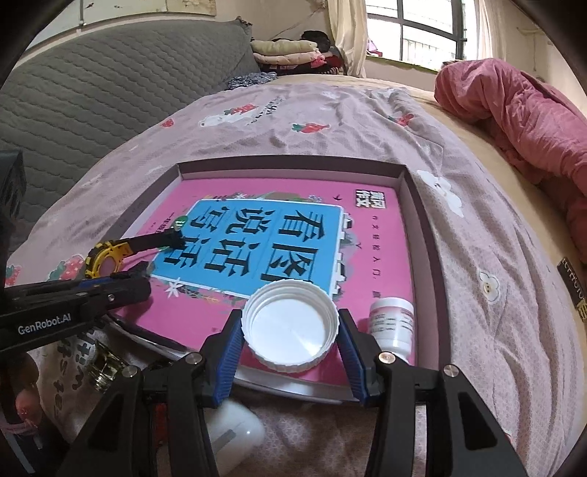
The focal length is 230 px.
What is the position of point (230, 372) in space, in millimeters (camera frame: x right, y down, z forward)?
(-25, 47, 81)

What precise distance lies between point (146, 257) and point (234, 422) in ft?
0.565

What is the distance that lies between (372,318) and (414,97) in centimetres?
110.1

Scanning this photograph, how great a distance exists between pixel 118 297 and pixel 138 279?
0.082ft

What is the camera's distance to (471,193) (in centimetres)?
22.5

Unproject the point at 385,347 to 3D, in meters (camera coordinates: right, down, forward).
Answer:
(0.046, 0.044, 0.097)

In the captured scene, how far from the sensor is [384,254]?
0.168 metres

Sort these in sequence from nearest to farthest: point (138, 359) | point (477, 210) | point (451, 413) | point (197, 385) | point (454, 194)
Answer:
point (451, 413) → point (197, 385) → point (138, 359) → point (477, 210) → point (454, 194)

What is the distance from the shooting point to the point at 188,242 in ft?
0.652

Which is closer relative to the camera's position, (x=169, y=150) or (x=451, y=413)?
(x=451, y=413)

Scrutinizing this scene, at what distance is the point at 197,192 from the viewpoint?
0.261m

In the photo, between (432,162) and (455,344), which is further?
(432,162)

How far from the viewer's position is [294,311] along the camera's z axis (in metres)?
0.121

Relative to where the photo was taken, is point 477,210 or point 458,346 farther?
point 477,210

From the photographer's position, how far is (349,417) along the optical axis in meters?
0.101

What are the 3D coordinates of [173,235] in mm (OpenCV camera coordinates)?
(-108, -20, 186)

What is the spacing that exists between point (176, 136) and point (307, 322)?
542 millimetres

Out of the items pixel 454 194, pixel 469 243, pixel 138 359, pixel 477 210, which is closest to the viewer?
pixel 138 359

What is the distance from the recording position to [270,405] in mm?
112

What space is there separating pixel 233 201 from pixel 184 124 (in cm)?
46.7

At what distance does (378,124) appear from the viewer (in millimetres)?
399

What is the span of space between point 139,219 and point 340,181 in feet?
0.799

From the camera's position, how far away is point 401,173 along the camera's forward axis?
21.5 centimetres
